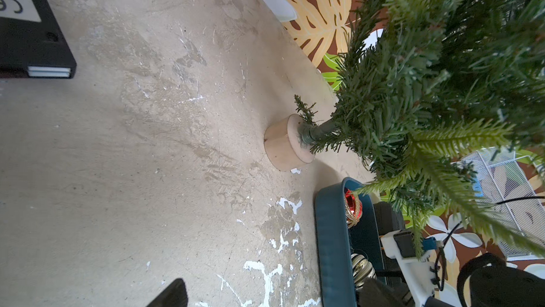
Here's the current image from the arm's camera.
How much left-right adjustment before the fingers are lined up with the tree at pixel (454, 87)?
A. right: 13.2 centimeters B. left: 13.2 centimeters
A
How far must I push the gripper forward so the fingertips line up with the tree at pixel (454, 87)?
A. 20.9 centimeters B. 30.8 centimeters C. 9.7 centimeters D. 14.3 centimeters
C
